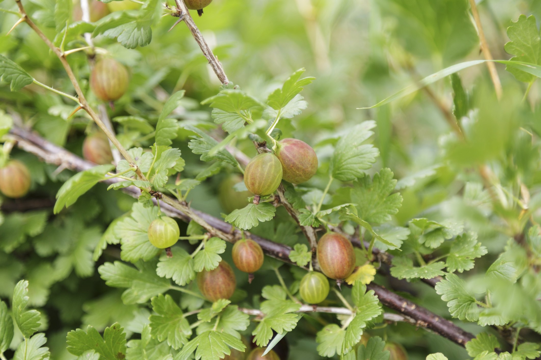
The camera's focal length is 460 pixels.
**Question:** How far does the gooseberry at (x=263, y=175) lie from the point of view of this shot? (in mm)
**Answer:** Roughly 180 mm.

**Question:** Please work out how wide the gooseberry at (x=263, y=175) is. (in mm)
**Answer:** It measures about 15 mm.

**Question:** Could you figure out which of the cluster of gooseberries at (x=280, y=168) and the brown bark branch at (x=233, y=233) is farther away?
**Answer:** The brown bark branch is the farther one.

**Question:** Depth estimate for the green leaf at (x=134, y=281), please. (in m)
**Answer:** It's about 0.218 m away.

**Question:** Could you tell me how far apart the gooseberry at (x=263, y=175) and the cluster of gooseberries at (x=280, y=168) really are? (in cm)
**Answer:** About 0.8 cm, straight-line.

